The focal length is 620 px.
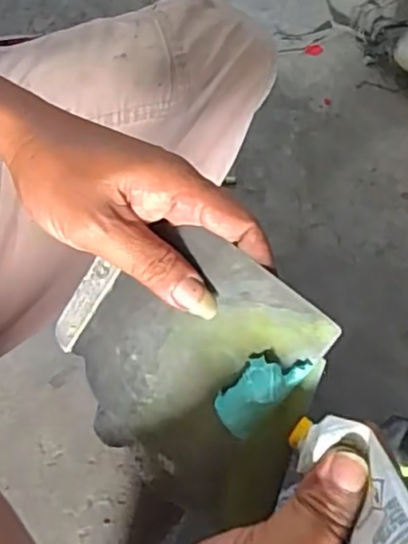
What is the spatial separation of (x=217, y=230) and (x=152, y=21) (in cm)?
29.5

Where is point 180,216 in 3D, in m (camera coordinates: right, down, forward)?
(-0.012, -0.029, 0.316)

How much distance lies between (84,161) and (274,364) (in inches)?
5.28

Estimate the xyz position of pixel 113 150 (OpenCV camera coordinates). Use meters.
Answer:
(-0.045, -0.061, 0.304)

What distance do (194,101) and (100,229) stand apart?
0.867ft

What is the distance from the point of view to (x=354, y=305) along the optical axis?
84.4 centimetres

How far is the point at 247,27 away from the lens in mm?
564

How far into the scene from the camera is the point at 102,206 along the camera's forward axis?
0.980 feet

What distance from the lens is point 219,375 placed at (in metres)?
0.336

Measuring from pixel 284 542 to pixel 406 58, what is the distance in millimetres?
789

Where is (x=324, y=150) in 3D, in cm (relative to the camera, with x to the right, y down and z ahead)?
(17.0, -17.7, 89.7)

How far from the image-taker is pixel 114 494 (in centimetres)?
75.3

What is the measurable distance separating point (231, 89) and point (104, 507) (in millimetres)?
482

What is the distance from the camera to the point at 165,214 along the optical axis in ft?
1.033

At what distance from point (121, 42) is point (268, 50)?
149mm

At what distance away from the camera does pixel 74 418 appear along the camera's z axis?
2.493 feet

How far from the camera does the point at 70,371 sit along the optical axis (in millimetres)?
772

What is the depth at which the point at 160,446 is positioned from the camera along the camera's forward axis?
35.4cm

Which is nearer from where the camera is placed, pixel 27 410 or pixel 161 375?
pixel 161 375
